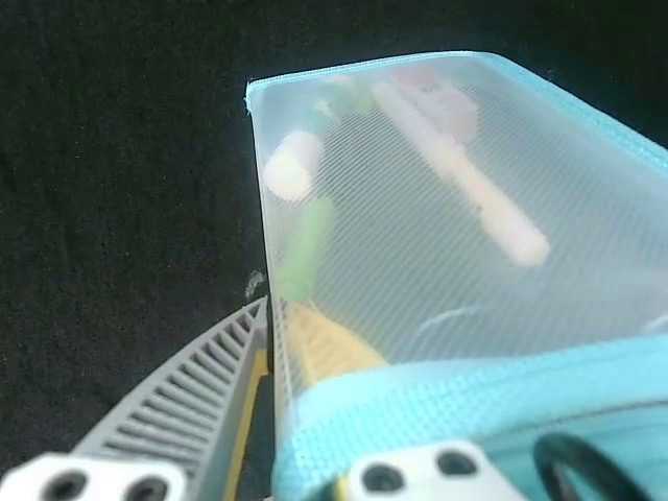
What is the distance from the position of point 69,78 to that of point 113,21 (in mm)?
40

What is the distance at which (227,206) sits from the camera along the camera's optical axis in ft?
0.885

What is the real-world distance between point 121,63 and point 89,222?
3.58 inches

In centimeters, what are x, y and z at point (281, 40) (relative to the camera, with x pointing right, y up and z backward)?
(-2.3, 11.3, -26.5)

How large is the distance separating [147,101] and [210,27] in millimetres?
53

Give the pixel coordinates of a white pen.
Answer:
(459, 177)

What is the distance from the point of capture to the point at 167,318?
0.907ft

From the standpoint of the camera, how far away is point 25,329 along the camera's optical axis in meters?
0.278

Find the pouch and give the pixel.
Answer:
(450, 219)

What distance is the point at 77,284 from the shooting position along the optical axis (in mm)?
274

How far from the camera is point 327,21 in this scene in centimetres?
26.4

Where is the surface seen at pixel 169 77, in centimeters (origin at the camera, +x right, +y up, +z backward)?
(-8.5, 9.2, -26.4)

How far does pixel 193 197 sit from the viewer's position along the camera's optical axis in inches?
10.59

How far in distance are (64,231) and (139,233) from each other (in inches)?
1.69

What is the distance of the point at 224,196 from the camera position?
0.883 feet

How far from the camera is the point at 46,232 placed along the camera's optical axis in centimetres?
27.2
